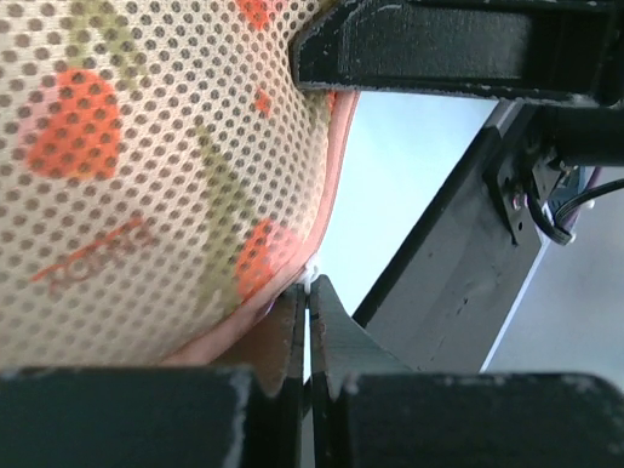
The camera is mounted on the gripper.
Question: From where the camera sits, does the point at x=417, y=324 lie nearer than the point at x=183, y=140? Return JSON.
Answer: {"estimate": false}

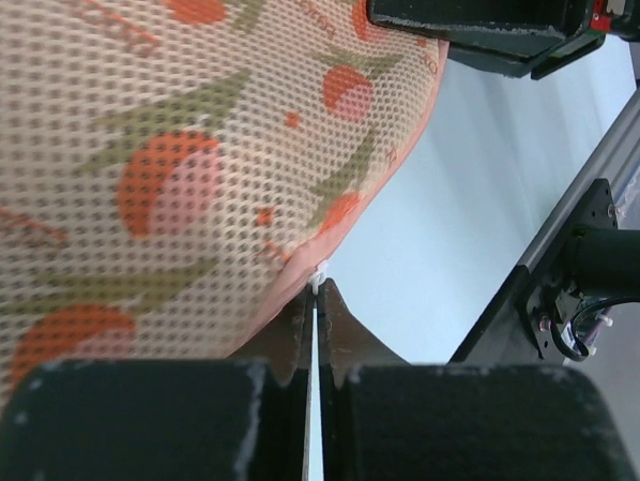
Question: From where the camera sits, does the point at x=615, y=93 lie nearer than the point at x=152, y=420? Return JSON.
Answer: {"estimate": false}

